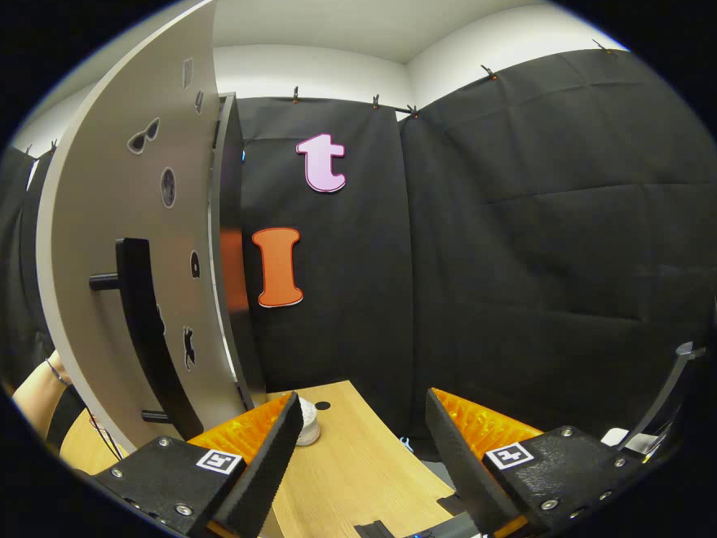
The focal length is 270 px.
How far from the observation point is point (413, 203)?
1.097 metres

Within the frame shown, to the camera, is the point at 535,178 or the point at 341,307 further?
the point at 341,307

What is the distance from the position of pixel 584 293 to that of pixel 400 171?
92.2 centimetres

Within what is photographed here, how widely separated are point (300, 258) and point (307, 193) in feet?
0.963

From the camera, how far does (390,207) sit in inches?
43.01

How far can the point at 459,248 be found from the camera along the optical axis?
35.25 inches

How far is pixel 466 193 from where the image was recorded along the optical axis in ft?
2.772

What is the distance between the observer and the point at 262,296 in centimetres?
94.2

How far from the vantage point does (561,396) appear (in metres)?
0.514

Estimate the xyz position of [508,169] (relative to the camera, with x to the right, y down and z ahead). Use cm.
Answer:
(46.9, -35.8, 67.2)

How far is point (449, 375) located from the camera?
941 millimetres

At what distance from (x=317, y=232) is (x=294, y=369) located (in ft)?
2.122

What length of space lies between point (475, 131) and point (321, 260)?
0.809 metres

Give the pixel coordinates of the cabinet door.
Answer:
(121, 221)

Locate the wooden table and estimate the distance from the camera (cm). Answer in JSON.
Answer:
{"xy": [357, 474], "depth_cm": 43.9}

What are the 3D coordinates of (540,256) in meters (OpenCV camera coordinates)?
(0.520, -0.044, 0.621)

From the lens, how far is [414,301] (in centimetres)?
113.1

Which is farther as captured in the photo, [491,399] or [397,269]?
[397,269]
